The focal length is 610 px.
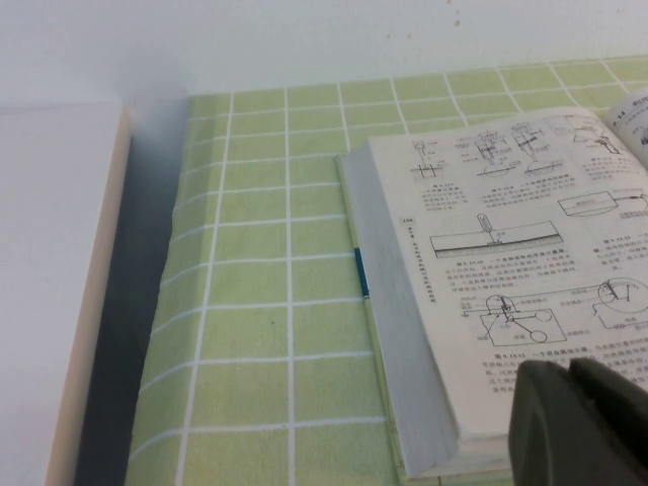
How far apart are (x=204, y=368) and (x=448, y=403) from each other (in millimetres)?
133

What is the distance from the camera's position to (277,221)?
431 millimetres

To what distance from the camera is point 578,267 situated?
0.340 metres

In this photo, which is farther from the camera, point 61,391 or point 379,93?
point 379,93

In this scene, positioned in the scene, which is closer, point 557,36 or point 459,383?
point 459,383

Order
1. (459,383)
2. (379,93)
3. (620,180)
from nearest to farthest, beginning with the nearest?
(459,383), (620,180), (379,93)

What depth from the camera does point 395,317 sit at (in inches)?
13.25

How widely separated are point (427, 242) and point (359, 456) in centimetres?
14.3

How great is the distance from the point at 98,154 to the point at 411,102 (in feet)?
0.912

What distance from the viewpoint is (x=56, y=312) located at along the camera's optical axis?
38.1 cm

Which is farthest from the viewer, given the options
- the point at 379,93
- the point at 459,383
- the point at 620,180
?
the point at 379,93

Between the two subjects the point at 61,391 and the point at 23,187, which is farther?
the point at 23,187

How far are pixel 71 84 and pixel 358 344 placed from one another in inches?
15.33

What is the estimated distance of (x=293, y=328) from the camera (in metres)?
0.351

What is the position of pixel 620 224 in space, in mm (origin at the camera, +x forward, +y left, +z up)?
(361, -175, 17)

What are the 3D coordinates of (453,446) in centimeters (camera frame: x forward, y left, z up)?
(26.5, -5.7, -8.3)

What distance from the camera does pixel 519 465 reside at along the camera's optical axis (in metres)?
0.108

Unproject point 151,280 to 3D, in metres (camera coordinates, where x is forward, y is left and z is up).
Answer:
(0.730, 0.202, -0.034)

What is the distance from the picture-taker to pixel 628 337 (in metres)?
0.298

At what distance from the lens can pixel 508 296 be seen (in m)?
0.331

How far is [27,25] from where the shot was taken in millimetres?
518

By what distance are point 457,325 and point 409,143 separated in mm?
196

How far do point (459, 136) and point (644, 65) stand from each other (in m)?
0.253
